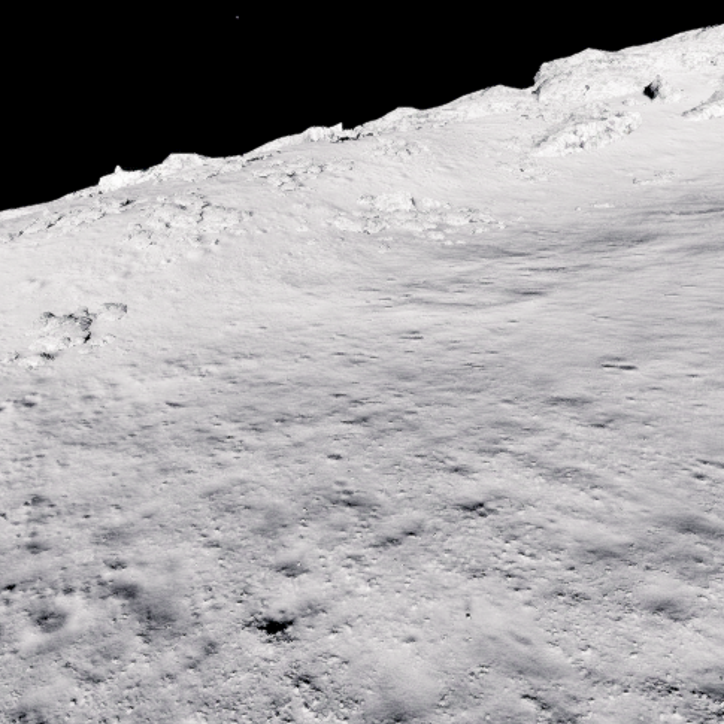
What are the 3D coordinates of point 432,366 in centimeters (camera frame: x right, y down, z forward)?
(216, 10, 1514)

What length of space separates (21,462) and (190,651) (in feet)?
30.7

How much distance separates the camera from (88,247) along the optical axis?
2925 centimetres

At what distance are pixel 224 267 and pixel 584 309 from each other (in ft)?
58.5

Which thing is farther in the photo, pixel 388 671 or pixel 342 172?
pixel 342 172

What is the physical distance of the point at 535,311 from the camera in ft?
59.2

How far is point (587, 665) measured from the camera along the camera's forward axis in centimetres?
668

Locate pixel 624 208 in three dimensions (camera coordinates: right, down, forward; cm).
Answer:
(1703, -1011, 3162)

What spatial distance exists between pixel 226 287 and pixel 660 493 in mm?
20318

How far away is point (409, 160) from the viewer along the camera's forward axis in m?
41.2

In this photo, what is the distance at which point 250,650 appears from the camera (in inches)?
289

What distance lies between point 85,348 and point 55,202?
32.8 metres

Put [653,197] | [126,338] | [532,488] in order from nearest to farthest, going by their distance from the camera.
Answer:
1. [532,488]
2. [126,338]
3. [653,197]

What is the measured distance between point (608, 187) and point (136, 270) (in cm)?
3357

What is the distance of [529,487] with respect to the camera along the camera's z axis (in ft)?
32.4

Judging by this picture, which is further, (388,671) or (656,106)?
(656,106)

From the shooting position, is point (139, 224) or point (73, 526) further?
point (139, 224)

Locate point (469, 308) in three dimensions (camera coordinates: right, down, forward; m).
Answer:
(4.23, -2.19, 19.18)

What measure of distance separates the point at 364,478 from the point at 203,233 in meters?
23.5

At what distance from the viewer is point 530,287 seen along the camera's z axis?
20.4m

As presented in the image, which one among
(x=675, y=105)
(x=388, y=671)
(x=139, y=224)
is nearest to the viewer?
(x=388, y=671)

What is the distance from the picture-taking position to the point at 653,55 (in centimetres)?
5750

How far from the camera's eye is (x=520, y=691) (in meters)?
6.44
